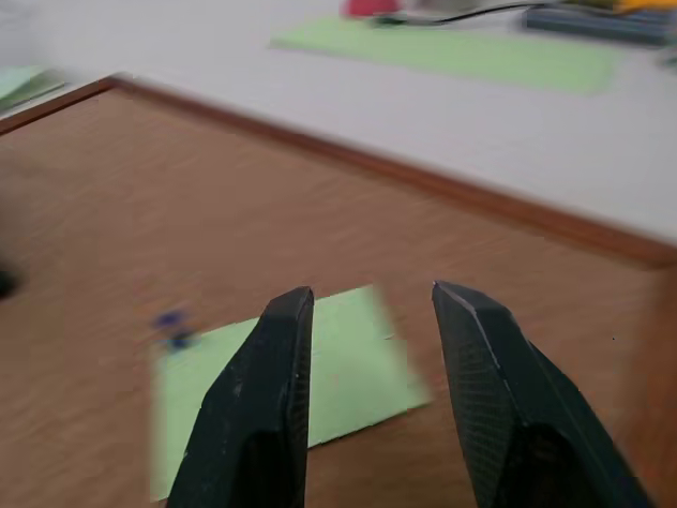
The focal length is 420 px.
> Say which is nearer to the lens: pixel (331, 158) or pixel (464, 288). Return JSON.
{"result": "pixel (464, 288)"}
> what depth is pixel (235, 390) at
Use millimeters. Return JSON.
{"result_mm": 64}
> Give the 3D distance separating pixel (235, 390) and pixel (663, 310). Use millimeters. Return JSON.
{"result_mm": 150}
